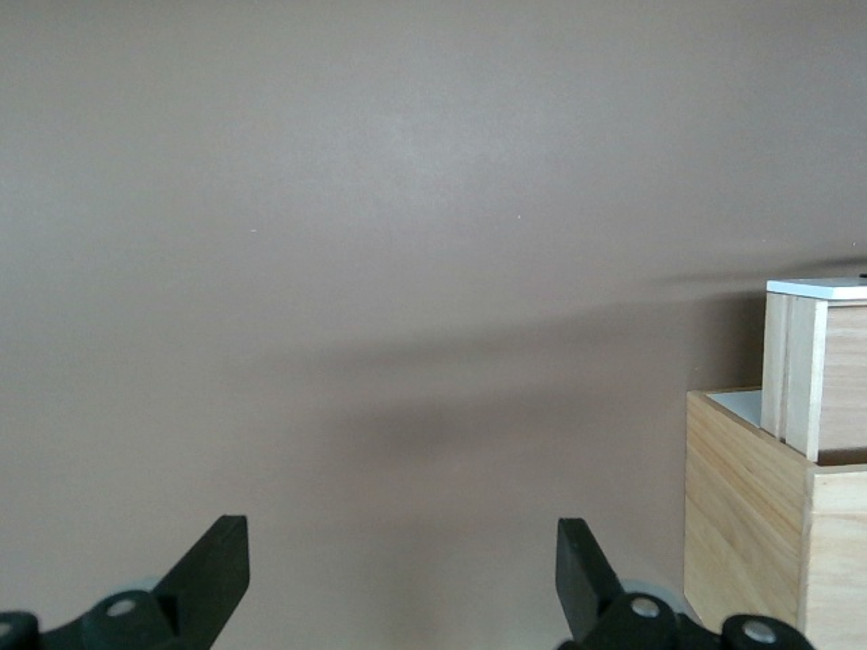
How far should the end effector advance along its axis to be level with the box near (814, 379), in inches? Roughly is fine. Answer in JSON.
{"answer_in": 9}

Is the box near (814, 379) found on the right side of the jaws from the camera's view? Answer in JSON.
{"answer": true}

